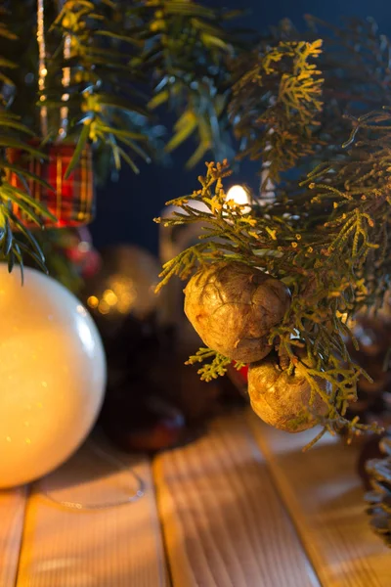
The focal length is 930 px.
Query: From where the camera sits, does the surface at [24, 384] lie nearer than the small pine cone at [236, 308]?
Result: No.
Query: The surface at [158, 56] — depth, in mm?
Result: The surface at [158, 56] sits about 387 mm away.
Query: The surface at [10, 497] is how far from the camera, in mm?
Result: Roughly 354 mm.
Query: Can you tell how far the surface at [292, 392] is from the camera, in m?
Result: Estimated at 0.263 m.
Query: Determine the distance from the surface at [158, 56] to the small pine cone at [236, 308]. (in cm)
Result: About 16.7 cm, straight-line.
